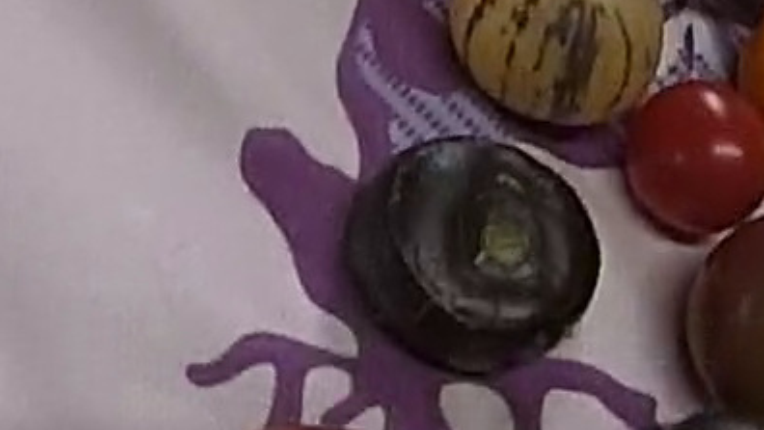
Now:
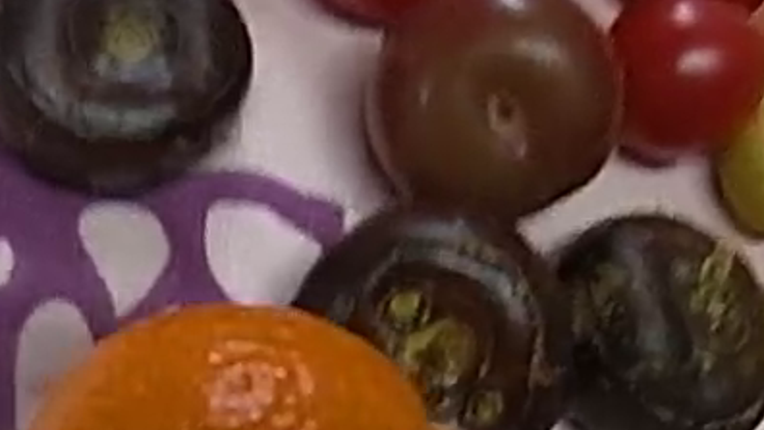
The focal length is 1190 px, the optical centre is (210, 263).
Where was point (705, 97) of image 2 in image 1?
out of view
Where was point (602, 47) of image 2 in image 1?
out of view
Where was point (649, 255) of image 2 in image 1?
out of view
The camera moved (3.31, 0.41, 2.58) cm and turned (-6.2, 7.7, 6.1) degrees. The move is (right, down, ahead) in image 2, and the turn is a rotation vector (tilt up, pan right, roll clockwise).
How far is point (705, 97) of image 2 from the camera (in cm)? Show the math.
In image 1: out of view, so can't triangulate
Estimated depth ≈ 19.1 cm
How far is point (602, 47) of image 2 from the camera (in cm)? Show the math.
In image 1: out of view, so can't triangulate
Estimated depth ≈ 16.9 cm
